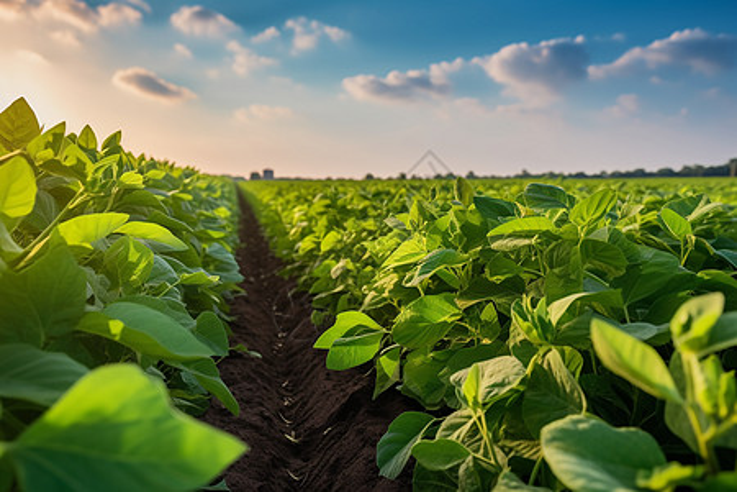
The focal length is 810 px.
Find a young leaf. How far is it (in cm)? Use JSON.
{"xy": [633, 361], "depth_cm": 54.3}
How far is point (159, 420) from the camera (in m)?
0.467
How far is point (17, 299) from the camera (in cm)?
61.9
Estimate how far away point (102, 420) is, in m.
0.465
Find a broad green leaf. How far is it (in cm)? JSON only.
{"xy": [144, 332], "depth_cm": 61.1}
